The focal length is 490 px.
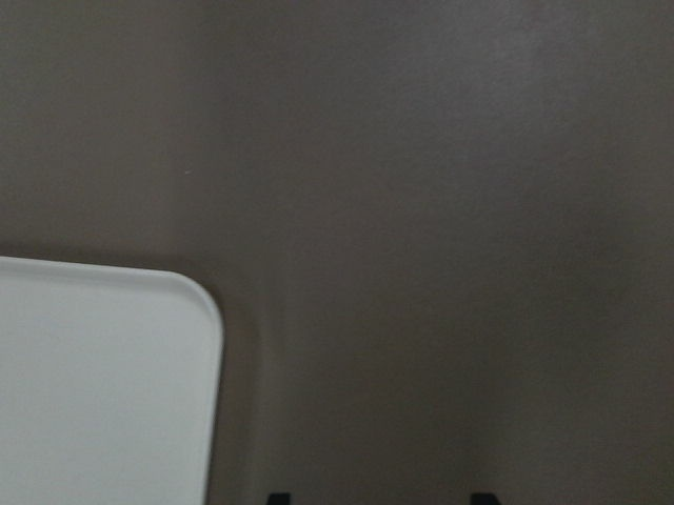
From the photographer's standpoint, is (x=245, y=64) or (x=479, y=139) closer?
(x=479, y=139)

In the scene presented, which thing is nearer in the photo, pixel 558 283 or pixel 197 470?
pixel 558 283

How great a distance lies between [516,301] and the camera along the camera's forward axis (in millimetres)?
237

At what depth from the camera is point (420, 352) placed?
244 millimetres

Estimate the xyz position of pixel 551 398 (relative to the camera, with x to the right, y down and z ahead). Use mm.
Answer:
(101, 70, 231)

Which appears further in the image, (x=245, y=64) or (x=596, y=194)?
(x=245, y=64)

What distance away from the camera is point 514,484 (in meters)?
0.231

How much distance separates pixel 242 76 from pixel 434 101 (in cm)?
10.7

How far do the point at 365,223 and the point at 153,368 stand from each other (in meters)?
0.141

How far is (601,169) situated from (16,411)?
34.4 centimetres

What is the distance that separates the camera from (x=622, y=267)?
9.03 inches

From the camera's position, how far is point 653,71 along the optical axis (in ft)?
0.765

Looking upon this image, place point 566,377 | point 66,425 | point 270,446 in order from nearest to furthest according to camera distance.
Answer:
1. point 566,377
2. point 270,446
3. point 66,425

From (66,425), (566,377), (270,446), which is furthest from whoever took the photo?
(66,425)

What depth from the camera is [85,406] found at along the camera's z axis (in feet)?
0.897

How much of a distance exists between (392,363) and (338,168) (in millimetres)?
105

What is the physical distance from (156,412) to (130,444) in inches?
0.93

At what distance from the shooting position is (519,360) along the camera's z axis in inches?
9.25

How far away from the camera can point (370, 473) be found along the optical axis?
0.799 ft

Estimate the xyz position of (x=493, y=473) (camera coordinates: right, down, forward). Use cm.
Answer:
(7.4, 10.7, 23.3)

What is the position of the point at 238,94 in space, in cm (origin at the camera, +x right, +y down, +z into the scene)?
(-5.6, -8.8, 27.3)

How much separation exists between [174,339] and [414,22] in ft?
0.700

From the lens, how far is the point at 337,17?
265 mm
